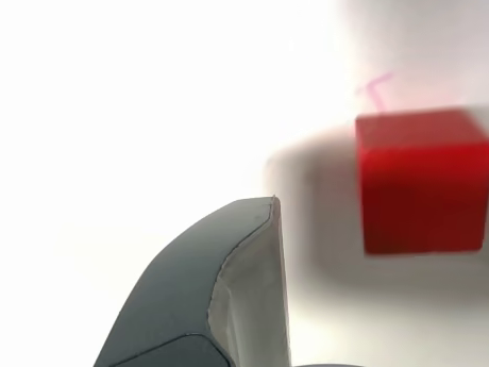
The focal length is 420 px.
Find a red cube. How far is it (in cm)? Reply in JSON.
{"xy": [425, 162], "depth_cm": 12.9}
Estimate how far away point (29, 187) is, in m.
0.199
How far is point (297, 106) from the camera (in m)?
0.162
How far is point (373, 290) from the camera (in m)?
0.204
